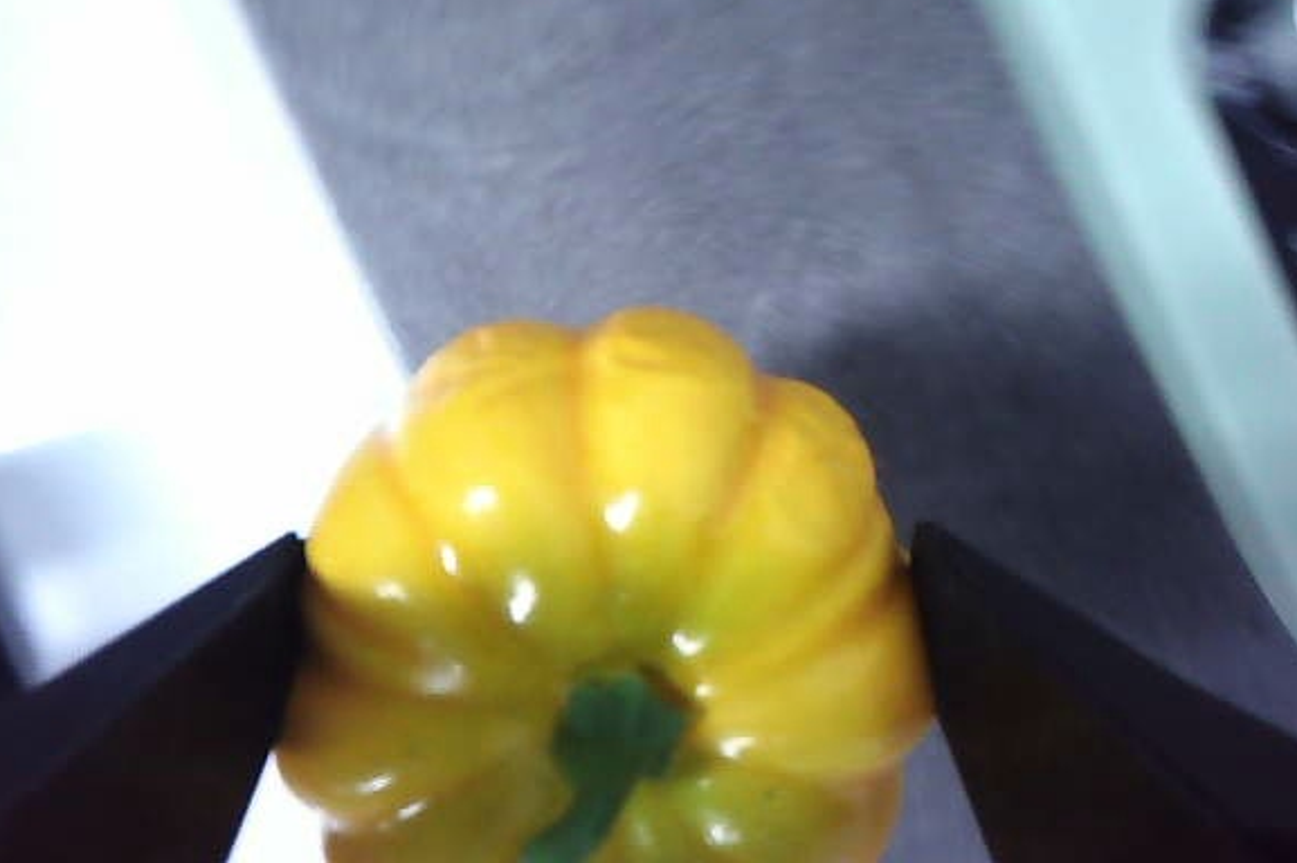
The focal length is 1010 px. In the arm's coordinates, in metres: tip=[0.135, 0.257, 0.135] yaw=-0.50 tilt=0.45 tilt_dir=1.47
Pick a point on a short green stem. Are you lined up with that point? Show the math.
Short green stem: at (610, 740)
Spot straight below the gripper: (614, 563)
Offset right in the picture ≈ 0.004 m
Offset up in the picture ≈ -0.013 m
Picture right, in the arm's axes = (cos(yaw), sin(yaw)) = (cos(-0.50), sin(-0.50)) = (0.878, -0.479)
Picture up, in the arm's axes = (-sin(yaw), cos(yaw)) = (0.479, 0.878)
Move = offset right · picture right + offset up · picture up = 0.004 · (0.878, -0.479) + (-0.013) · (0.479, 0.878) = (-0.003, -0.013) m
Goal = tip + move = (0.135, 0.257) + (-0.003, -0.013) = (0.132, 0.244) m
Length of the move = √((-0.003)² + (-0.013)²) = 0.013 m
Lined up (within 0.02 m)? 0.013 < 0.02, so yes
